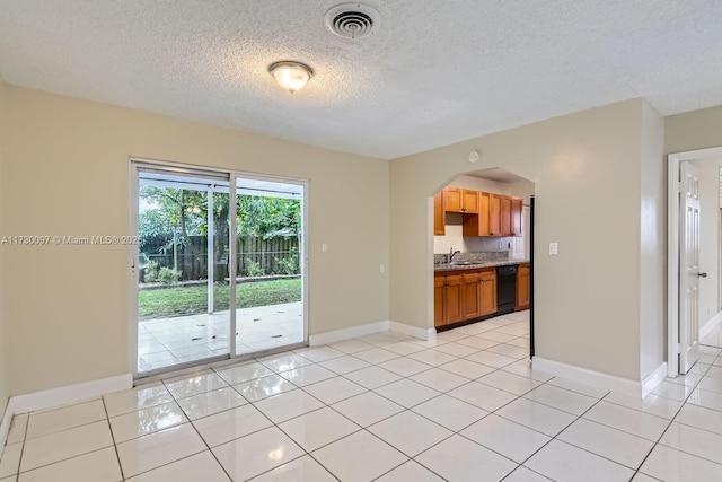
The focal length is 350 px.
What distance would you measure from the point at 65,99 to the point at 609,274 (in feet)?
16.4

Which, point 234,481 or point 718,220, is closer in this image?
point 234,481

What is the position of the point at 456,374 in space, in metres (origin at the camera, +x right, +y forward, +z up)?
(0.97, 3.60, -1.35)

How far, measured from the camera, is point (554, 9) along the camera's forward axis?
188 centimetres

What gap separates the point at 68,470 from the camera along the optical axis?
6.95 ft

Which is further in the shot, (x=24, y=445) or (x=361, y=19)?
(x=24, y=445)

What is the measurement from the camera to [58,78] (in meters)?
2.70

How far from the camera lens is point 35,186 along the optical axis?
9.56 feet

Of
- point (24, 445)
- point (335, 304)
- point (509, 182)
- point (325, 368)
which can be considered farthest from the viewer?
point (509, 182)

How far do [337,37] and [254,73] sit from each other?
81cm

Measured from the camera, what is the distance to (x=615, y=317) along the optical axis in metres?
3.19

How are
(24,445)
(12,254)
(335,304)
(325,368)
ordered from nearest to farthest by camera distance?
(24,445) < (12,254) < (325,368) < (335,304)

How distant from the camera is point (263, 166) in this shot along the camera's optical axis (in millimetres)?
4195

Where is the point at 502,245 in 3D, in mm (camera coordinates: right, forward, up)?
(3051, 7648, -97)

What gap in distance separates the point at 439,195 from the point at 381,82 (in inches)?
129

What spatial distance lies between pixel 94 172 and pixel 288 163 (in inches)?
77.1

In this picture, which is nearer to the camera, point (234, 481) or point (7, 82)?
point (234, 481)

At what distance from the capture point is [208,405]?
9.63 ft

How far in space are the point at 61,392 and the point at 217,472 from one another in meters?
1.88

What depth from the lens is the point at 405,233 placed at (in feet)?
17.2

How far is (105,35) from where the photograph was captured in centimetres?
213

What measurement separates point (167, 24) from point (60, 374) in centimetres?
291

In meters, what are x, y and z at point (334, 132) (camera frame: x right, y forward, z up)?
(-0.30, 4.07, 1.24)
